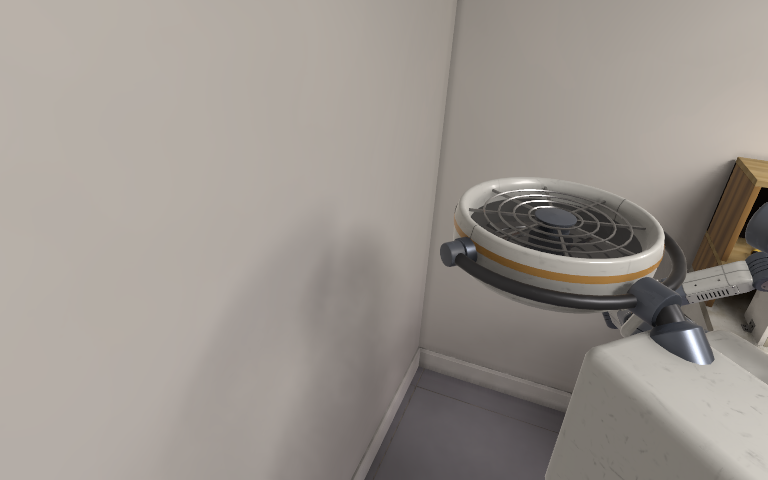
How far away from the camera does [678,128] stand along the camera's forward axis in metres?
1.37

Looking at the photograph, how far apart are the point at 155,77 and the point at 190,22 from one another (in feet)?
0.25

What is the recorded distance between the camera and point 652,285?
0.56 m

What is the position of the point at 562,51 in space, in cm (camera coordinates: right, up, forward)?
(52.0, 54.9, 139.1)

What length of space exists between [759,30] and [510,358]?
4.323 ft

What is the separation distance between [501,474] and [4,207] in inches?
67.18

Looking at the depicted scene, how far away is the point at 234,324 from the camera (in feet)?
2.30

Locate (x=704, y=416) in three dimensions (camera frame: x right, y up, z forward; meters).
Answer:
(0.297, -0.164, 0.442)

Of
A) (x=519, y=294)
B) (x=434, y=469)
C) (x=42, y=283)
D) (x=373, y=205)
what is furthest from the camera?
(x=434, y=469)

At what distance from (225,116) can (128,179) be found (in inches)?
6.14

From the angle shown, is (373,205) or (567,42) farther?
(567,42)

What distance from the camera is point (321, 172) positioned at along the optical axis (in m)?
0.85

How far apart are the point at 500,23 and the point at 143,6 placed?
3.965ft

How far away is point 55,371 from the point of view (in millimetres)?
441

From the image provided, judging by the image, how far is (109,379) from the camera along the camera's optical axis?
0.50m

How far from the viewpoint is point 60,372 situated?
1.465 ft

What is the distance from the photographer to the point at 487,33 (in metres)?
1.44

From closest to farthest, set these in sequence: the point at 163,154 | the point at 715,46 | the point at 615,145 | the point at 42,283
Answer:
the point at 42,283 → the point at 163,154 → the point at 715,46 → the point at 615,145

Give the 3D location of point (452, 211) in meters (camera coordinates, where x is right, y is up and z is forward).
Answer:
(0.250, 0.104, 1.744)

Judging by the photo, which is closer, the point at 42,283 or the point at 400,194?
the point at 42,283

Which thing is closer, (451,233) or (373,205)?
(373,205)

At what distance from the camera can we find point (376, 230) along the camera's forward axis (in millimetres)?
1209

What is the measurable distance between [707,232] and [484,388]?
1036mm
